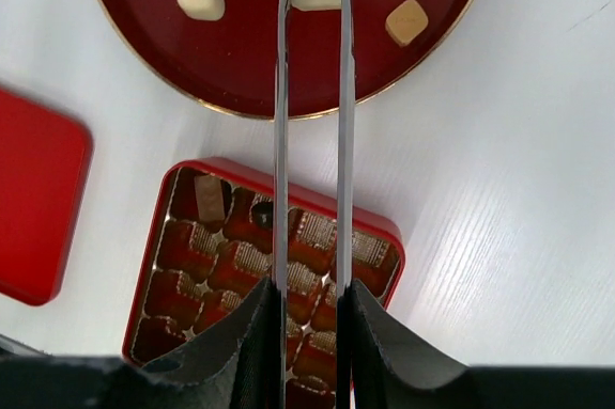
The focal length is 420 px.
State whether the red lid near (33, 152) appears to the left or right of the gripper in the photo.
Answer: left
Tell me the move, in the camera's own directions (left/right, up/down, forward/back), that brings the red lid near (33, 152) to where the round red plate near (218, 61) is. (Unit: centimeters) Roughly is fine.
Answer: 17 cm to the right, 6 cm up, 4 cm back
